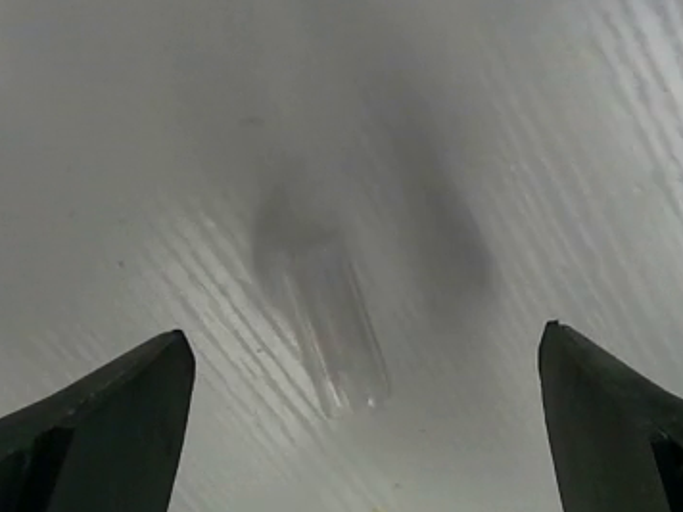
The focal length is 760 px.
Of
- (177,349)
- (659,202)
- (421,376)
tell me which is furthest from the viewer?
(421,376)

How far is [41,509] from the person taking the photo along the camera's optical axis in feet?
0.288

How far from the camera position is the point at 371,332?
186 mm

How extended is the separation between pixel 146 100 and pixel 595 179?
10.3cm

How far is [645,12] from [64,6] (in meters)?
0.126

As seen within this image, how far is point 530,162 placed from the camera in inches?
6.60

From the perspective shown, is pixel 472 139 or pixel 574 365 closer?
pixel 574 365

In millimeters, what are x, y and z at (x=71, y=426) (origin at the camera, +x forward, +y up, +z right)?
(97, -21, -34)

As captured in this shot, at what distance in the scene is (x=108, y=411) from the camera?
4.22 inches

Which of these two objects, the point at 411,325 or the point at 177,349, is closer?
the point at 177,349

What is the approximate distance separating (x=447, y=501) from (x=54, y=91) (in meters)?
0.140

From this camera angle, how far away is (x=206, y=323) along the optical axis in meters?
0.191

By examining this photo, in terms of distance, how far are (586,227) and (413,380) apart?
56mm

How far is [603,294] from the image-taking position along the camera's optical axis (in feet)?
0.575

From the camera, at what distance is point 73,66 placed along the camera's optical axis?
0.571ft

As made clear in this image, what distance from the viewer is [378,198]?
17.5cm

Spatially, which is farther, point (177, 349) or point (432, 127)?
point (432, 127)

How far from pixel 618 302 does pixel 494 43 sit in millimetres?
67

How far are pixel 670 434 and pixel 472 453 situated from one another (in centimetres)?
11.1

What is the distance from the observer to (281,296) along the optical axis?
186 mm

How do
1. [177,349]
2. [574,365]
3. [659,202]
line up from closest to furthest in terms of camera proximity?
1. [574,365]
2. [177,349]
3. [659,202]

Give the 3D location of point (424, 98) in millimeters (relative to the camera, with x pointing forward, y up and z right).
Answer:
(166, 35, 19)

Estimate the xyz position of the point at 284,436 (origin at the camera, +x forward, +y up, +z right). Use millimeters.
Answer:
(199, -47, -14)
